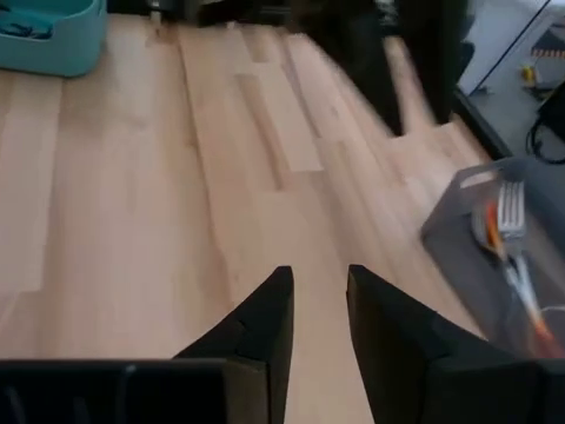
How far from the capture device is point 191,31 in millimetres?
545

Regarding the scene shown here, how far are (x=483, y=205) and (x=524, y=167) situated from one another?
5.6cm

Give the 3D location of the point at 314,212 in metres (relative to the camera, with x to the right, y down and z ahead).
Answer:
(0.033, 0.001, 0.395)

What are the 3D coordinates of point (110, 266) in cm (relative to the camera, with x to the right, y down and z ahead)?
(-14.1, 4.5, 31.3)

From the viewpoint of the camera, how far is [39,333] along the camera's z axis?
272 mm

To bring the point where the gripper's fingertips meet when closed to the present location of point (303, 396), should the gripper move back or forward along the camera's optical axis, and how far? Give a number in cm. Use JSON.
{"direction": "forward", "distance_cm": 17.6}

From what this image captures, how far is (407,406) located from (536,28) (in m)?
2.533

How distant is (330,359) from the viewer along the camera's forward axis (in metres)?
0.306

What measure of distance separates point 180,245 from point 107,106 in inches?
7.67

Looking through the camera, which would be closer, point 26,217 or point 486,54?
point 26,217

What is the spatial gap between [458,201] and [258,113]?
9.81 inches

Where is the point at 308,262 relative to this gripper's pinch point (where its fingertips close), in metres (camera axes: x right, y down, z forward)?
(0.012, 0.028, 0.248)

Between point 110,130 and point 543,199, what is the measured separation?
0.475m

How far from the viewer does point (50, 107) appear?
40.2 centimetres

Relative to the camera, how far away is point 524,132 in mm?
2153

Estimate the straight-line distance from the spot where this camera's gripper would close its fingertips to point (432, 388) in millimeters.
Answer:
52

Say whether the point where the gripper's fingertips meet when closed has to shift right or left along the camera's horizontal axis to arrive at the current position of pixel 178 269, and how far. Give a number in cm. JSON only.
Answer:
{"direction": "left", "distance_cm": 10.0}

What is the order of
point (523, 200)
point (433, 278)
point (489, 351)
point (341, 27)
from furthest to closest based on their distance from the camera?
point (523, 200), point (433, 278), point (341, 27), point (489, 351)

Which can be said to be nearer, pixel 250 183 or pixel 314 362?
pixel 314 362

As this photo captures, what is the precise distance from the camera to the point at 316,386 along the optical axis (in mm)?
291

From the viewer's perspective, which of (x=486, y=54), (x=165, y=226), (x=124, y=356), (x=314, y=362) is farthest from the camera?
(x=486, y=54)

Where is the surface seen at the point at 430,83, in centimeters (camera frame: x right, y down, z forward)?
(7.4, -6.4, 18.9)

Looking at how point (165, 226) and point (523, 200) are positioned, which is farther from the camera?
point (523, 200)

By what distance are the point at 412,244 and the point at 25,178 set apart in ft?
1.235

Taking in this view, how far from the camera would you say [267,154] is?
0.429 meters

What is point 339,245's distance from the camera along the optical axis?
37.6 centimetres

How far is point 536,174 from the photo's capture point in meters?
0.397
